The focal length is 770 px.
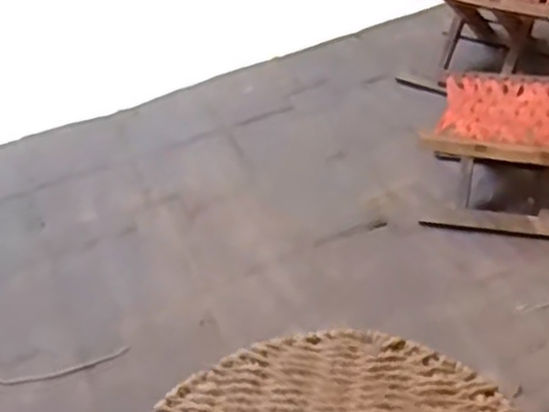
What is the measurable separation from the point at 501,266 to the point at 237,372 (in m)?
0.841

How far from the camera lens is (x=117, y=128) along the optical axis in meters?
1.633

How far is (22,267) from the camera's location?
1.345 meters

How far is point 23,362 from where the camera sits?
120.3 centimetres

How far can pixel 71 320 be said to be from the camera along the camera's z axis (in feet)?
4.095

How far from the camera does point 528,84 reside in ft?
4.431

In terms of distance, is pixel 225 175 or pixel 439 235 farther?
pixel 225 175

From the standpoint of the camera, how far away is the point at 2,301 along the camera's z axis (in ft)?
4.189

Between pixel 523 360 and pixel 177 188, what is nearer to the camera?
pixel 523 360

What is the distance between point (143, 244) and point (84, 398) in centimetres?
33.5

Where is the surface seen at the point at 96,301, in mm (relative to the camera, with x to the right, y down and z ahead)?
(-293, 159, 1267)

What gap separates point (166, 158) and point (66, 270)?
13.78 inches

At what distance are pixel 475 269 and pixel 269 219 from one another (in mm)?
387

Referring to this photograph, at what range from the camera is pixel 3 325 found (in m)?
1.239

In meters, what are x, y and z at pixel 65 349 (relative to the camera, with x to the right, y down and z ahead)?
(-0.330, 0.227, 1.206)

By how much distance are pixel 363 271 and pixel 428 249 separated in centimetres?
12.0

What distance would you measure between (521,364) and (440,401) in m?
0.684

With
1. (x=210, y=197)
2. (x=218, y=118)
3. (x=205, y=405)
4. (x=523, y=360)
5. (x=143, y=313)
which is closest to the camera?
(x=205, y=405)

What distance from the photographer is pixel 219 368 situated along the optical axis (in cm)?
52.9

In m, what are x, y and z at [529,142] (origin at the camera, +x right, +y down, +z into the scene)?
(0.404, -0.100, 1.213)

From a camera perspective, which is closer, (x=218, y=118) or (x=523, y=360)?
(x=523, y=360)

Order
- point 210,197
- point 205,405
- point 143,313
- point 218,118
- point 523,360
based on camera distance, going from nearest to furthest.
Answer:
point 205,405, point 523,360, point 143,313, point 210,197, point 218,118

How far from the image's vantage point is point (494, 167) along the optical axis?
1468mm
